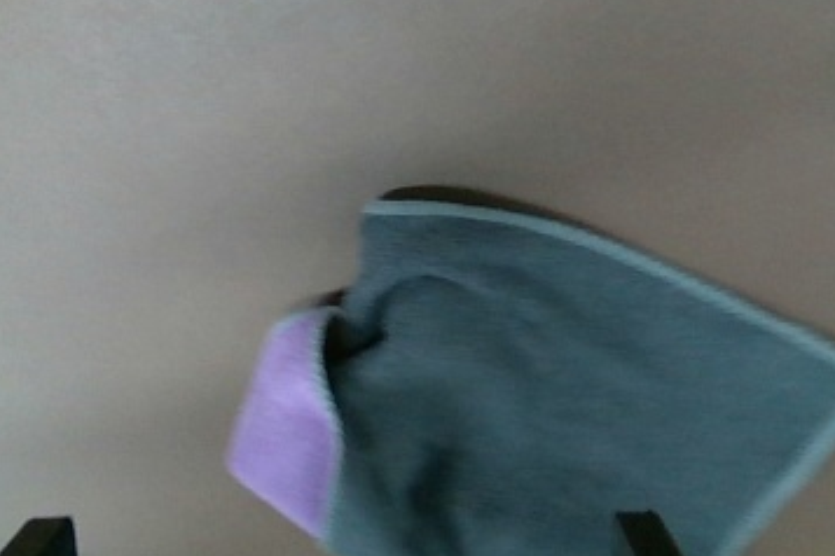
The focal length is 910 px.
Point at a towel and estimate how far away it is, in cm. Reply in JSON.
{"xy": [520, 379], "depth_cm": 34.2}
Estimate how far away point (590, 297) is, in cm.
31.9
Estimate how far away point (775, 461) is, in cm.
31.6
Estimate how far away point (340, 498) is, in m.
0.353
